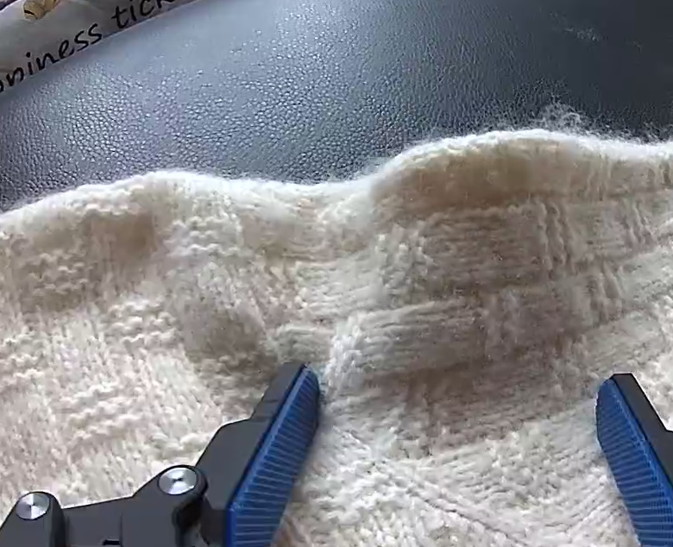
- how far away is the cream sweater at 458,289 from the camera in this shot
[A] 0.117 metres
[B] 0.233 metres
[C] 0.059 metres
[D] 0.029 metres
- A
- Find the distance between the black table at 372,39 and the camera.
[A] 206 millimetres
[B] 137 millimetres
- A
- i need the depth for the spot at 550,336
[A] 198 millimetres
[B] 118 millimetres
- B
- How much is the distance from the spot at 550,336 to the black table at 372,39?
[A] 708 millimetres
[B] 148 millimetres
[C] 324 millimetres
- B
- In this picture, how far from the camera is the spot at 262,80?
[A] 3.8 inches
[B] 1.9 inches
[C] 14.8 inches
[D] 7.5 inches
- D
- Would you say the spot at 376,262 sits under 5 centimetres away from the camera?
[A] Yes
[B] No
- B
